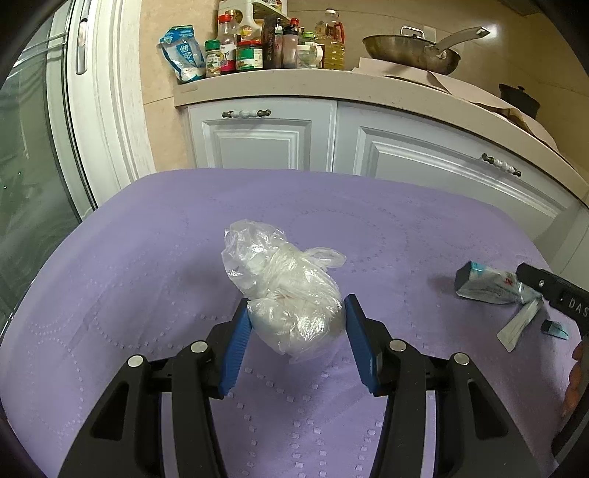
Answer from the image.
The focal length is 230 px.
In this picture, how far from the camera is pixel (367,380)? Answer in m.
That's 0.070 m.
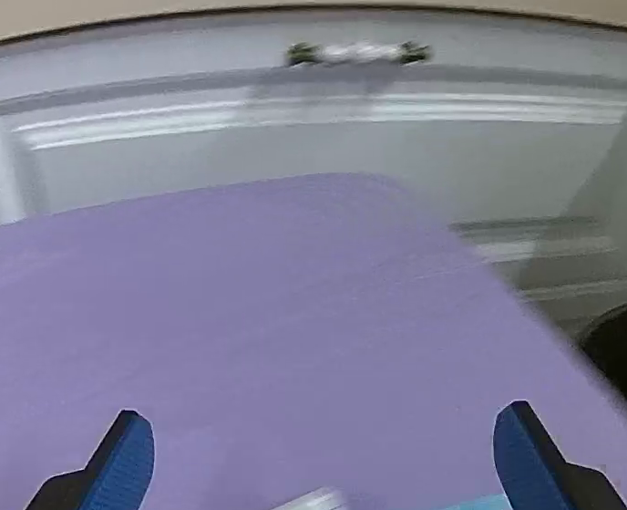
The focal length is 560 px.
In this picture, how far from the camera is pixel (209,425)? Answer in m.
That's 0.211 m.
